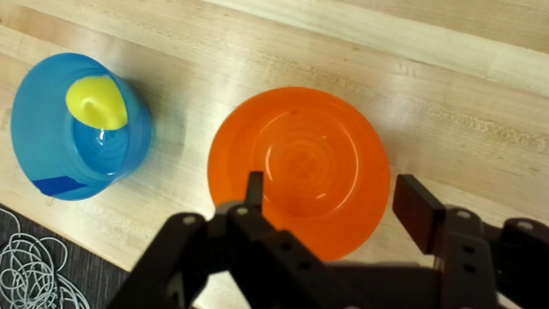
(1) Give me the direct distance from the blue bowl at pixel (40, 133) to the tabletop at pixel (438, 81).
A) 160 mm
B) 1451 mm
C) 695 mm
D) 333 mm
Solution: D
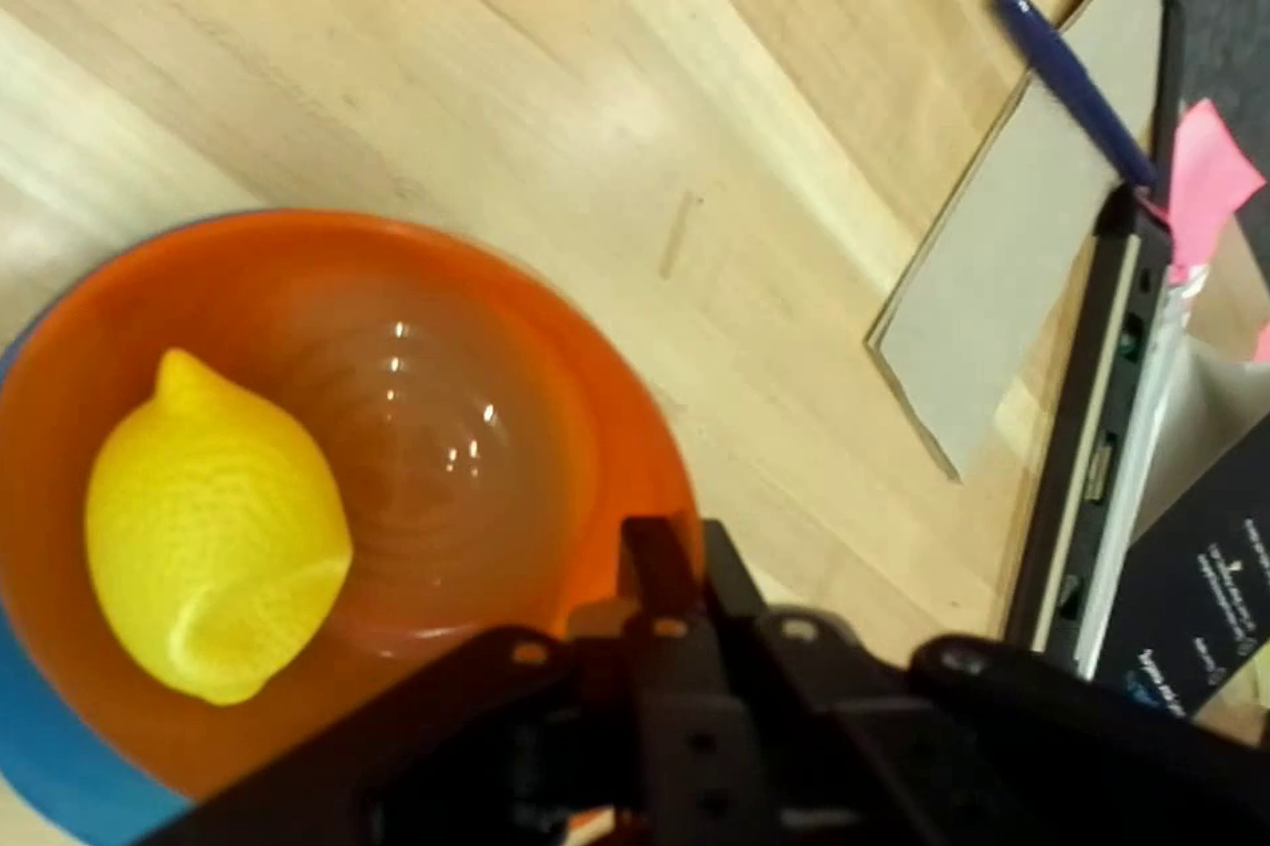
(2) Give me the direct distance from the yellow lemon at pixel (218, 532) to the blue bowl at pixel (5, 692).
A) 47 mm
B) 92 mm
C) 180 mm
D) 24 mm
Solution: A
